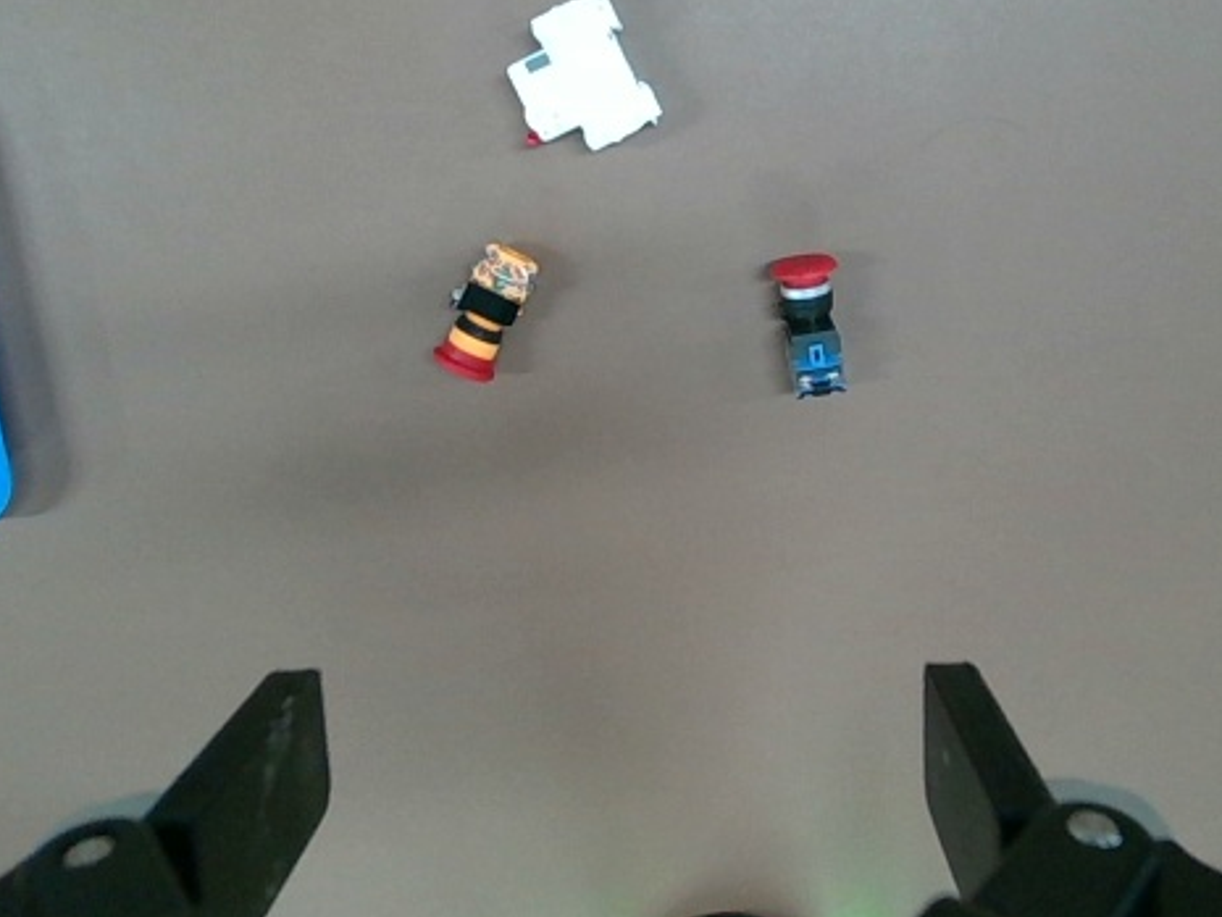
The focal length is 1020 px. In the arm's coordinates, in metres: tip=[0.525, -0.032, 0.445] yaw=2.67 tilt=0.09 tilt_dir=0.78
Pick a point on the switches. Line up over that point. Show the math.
Switches: pixel (487, 313)
Going straight down, the gripper lands at: (686, 266)
Gap right in the image ≈ -0.113 m
Gap up in the image ≈ -0.021 m
Image right, in the arm's axes = (cos(yaw), sin(yaw)) = (cos(2.67), sin(2.67)) = (-0.891, 0.454)
Image up, in the arm's axes = (-sin(yaw), cos(yaw)) = (-0.454, -0.891)
Move = gap right × image right + gap up × image up = -0.113 × (-0.891, 0.454) + (-0.021) × (-0.454, -0.891) = (0.110, -0.033) m
New position = tip + move = (0.525, -0.032) + (0.110, -0.033) = (0.635, -0.065) m
Length of the move = √(0.110² + (-0.033)²) = 0.115 m
Lined up before moving (within 0.02 m)? 0.115 ≥ 0.02, so no
